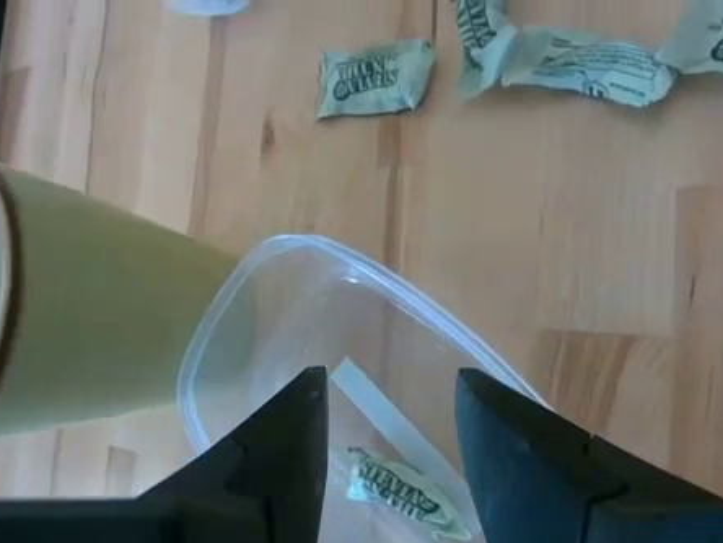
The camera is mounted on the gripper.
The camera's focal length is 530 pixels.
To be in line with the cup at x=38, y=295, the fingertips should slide 9.9 cm left.
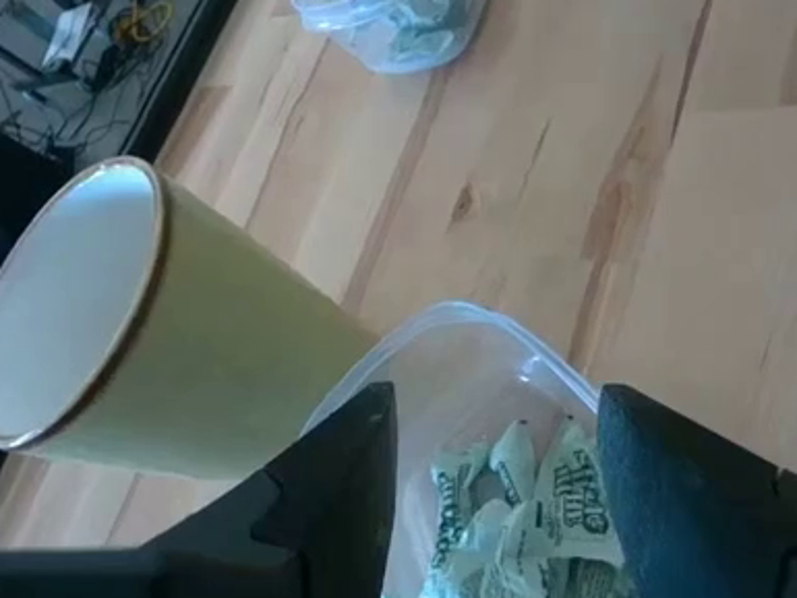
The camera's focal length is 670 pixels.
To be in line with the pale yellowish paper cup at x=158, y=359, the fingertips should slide 8.6 cm left.
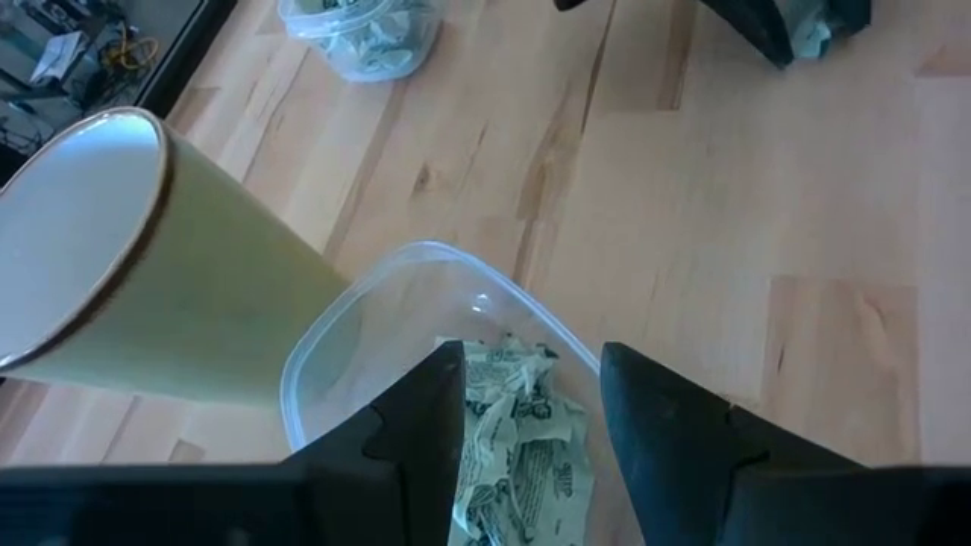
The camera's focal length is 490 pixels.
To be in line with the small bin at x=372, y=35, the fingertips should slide 7.9 cm left.
